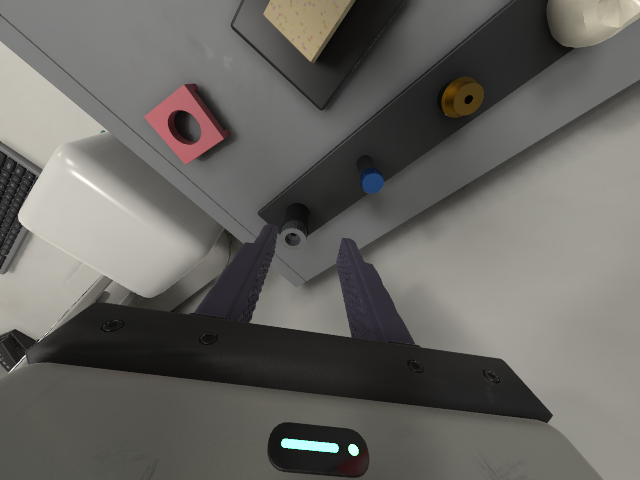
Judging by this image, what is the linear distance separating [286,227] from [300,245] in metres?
0.025

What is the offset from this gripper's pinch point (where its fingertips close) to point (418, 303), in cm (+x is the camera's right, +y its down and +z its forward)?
(10.8, 5.9, 4.0)

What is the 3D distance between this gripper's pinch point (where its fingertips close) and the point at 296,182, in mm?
108

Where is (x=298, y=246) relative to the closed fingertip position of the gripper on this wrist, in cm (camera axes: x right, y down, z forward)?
(-1.3, 0.3, 6.2)

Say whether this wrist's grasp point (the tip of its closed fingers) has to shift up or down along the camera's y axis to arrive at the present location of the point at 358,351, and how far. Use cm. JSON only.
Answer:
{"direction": "down", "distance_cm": 2.9}

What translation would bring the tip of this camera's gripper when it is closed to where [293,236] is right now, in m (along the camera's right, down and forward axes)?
(-0.019, -0.008, 0.069)

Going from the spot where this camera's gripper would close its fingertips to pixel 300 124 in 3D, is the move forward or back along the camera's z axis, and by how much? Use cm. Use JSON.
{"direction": "forward", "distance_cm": 5.3}

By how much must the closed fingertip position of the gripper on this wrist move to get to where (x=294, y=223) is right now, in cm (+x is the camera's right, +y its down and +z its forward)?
(-1.7, -2.2, 5.7)

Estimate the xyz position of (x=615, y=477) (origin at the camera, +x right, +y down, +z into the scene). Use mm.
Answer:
(137, 110, 116)

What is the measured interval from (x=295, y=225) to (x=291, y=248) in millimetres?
27

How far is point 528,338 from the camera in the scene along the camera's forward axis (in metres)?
0.172

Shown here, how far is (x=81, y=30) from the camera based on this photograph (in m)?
0.222

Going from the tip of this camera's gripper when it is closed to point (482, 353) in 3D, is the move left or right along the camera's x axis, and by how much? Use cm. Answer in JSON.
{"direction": "right", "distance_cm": 12.9}

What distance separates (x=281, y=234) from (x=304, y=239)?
0.97 inches

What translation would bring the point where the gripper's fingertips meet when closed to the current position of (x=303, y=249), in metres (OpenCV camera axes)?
(-0.013, 0.009, 0.144)

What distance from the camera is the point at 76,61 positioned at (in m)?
0.235

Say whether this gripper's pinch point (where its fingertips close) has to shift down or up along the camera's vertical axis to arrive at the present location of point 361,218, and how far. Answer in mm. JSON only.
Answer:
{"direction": "up", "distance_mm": 32}

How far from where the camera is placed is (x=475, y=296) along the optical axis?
21.5cm

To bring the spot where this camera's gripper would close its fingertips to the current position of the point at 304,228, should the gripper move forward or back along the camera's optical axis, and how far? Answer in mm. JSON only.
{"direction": "forward", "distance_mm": 62}

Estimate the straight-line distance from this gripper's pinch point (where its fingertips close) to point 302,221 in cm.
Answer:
6.9
